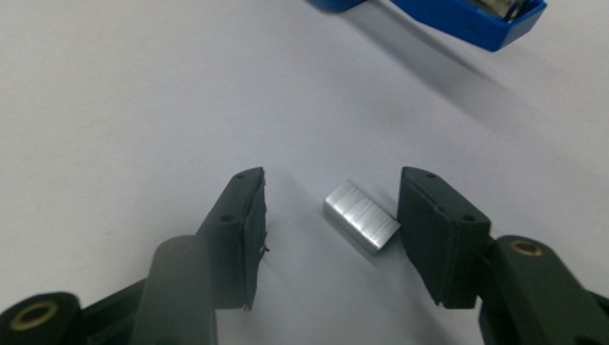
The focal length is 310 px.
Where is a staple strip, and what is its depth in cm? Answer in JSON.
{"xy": [359, 216], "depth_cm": 10.8}
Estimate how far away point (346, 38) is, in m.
0.158
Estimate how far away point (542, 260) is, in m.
0.058
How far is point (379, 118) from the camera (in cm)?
13.2
